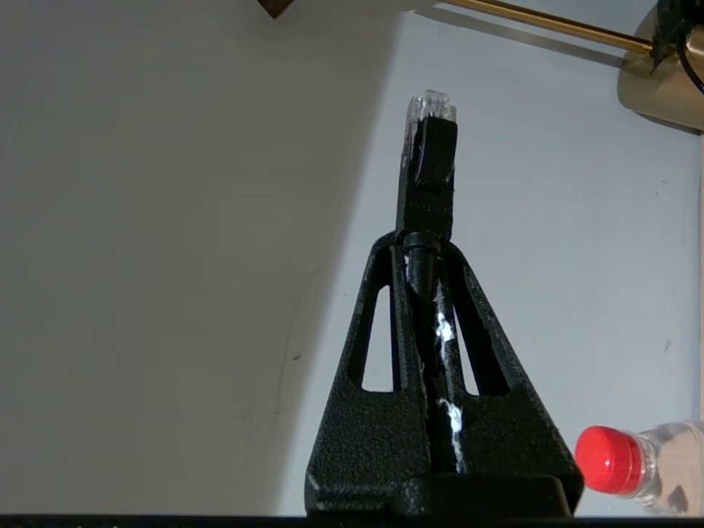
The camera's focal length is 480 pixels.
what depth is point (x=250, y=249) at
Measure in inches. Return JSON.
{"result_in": 17.8}

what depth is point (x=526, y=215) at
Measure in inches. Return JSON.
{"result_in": 19.1}

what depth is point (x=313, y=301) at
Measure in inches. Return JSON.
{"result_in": 17.4}

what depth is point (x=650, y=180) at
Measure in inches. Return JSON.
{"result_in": 20.1}

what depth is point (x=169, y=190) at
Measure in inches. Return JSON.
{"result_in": 18.2}

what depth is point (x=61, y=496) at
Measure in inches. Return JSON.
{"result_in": 15.1}

